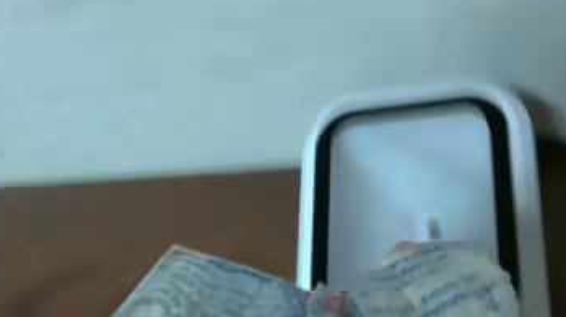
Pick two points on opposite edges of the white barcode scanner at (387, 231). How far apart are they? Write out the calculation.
Actual size: about 8.4 cm
Edges: (299, 237), (542, 222)
Apparent size = sqrt((542 - 299)^2 + (237 - 222)^2) = 243 px
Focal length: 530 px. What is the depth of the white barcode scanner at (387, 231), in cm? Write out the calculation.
Distance = focal length * actual size / apparent size = 530 * 8.4 / 243 = 18.3 cm
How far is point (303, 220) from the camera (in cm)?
20.1
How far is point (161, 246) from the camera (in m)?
0.325
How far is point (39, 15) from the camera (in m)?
0.273
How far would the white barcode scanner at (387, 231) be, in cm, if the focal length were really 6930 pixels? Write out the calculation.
Distance = focal length * actual size / apparent size = 6930 * 8.4 / 243 = 239.6 cm
